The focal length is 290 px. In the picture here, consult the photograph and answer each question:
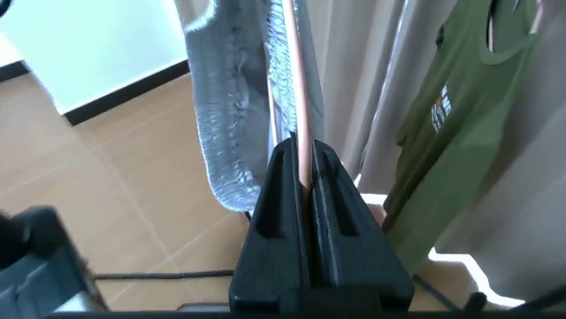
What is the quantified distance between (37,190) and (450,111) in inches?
67.04

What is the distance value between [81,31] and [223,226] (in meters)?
1.260

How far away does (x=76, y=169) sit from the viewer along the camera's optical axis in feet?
4.650

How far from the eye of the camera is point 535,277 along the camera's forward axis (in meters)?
0.823

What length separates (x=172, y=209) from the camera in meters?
1.227

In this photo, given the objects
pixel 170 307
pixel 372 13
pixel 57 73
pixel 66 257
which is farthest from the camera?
pixel 57 73

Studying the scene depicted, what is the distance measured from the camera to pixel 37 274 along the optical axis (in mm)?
427

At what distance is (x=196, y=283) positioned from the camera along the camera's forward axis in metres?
1.022

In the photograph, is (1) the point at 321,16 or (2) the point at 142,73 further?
(2) the point at 142,73

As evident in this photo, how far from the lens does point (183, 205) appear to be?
1.234 meters

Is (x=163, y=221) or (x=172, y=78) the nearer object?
(x=163, y=221)

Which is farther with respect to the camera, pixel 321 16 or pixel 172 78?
pixel 172 78

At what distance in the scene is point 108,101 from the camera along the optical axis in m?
1.695

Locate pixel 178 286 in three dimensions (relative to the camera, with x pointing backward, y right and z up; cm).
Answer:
(-102.4, -36.8, -45.4)

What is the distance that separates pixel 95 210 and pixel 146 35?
3.411ft

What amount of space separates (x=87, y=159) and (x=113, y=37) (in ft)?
2.265

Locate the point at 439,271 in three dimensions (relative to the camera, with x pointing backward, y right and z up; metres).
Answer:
(-1.013, 0.558, -0.397)

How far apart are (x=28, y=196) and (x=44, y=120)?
571 mm

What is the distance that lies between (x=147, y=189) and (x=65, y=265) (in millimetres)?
917

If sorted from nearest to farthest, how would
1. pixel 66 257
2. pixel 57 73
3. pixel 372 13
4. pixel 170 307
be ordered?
pixel 66 257, pixel 372 13, pixel 170 307, pixel 57 73

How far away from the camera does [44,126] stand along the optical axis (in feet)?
5.394

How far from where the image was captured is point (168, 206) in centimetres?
124.2

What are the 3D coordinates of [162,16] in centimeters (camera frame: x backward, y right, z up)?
(-162.9, -67.8, 81.2)
